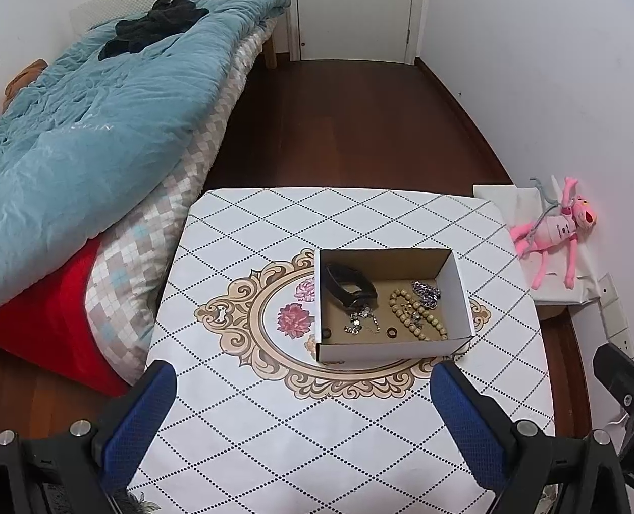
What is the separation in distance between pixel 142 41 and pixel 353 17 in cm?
141.8

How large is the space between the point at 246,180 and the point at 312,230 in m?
0.814

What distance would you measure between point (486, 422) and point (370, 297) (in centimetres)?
30.6

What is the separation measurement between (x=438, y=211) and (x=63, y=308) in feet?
2.063

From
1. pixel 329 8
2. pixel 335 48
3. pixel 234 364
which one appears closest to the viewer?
pixel 234 364

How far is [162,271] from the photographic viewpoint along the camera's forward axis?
47.5 centimetres

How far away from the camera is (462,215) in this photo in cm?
50.1

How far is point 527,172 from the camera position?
981 mm

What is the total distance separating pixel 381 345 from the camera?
31.0cm

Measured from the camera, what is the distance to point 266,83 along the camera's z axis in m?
1.731

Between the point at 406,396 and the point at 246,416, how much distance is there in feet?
0.632

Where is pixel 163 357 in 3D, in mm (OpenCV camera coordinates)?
(-202, 131, 359)

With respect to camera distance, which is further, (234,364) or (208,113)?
(208,113)

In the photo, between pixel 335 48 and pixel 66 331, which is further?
pixel 335 48

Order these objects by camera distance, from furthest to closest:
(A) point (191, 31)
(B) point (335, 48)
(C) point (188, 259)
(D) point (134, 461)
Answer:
(B) point (335, 48) > (A) point (191, 31) > (C) point (188, 259) > (D) point (134, 461)

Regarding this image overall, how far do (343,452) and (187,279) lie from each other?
1.047ft

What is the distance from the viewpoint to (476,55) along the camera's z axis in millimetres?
1155

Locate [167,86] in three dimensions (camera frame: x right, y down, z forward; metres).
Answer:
(-0.301, -0.358, 0.517)

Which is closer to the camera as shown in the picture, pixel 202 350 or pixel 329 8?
pixel 202 350

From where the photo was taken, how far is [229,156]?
128.5 centimetres

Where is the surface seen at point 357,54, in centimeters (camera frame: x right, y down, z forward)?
(31.3, -150.1, 192.7)

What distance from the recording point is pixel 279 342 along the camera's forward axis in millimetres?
377

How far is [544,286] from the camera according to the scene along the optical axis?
2.272 feet
